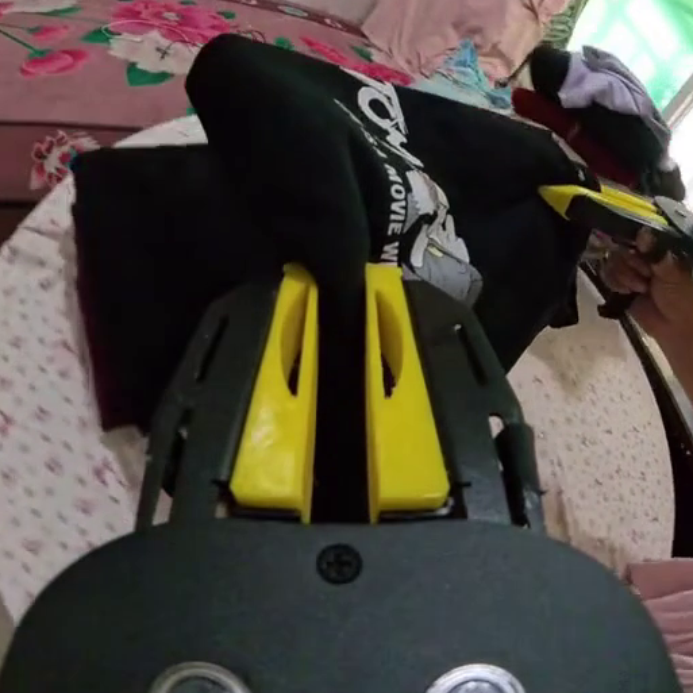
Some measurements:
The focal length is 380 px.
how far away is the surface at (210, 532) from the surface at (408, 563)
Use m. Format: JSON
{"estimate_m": 0.03}
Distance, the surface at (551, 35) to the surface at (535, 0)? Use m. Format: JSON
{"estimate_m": 0.17}
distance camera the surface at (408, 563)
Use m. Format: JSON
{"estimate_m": 0.05}
